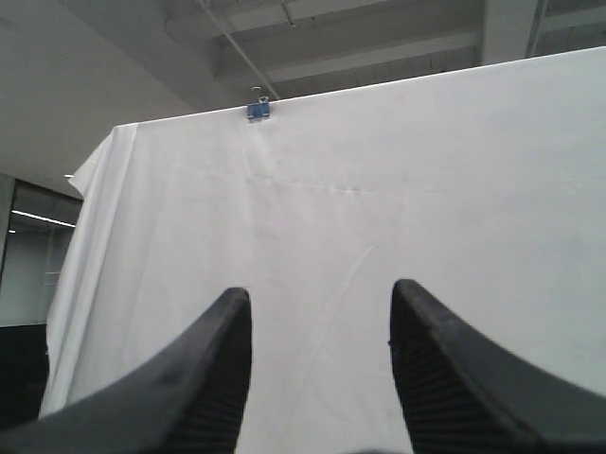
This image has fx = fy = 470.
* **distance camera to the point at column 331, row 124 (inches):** 40
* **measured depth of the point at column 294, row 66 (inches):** 186
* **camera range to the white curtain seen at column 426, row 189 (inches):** 35
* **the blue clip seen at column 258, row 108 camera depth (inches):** 43
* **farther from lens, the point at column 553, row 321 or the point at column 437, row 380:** point at column 553, row 321
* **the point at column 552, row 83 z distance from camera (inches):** 34
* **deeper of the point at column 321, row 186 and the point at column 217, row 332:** point at column 321, row 186
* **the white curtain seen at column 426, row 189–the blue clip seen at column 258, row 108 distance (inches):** 17
